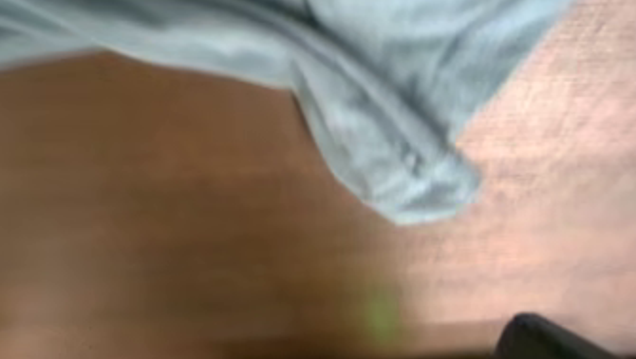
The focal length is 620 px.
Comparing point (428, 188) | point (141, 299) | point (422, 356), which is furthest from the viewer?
point (422, 356)

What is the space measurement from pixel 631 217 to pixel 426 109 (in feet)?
0.338

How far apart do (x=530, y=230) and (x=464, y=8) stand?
4.18 inches

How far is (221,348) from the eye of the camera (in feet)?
0.955

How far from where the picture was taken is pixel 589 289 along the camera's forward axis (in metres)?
0.292

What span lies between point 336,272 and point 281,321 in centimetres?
3.8

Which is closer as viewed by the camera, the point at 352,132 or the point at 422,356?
the point at 352,132

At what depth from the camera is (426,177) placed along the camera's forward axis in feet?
0.787

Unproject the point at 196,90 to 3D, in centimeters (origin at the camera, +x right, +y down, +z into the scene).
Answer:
(-4.1, -3.0, 20.3)

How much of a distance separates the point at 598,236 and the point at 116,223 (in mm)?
192

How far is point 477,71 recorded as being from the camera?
213mm

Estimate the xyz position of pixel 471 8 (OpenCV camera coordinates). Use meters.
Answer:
(0.047, -0.053, 0.197)

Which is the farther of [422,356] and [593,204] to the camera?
[422,356]

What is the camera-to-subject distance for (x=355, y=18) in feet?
0.636

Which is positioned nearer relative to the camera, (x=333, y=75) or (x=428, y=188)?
(x=333, y=75)

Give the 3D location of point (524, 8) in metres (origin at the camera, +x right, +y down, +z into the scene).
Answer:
(0.063, -0.054, 0.201)

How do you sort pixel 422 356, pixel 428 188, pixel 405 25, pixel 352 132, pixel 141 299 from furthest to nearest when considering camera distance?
pixel 422 356, pixel 141 299, pixel 428 188, pixel 352 132, pixel 405 25

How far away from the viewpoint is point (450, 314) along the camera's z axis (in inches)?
11.53

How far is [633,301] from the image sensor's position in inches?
11.85

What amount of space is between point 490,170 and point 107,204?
0.144 metres

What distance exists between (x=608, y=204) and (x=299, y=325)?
13.4 centimetres

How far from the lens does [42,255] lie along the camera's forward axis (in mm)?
241

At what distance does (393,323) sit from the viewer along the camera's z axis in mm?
293
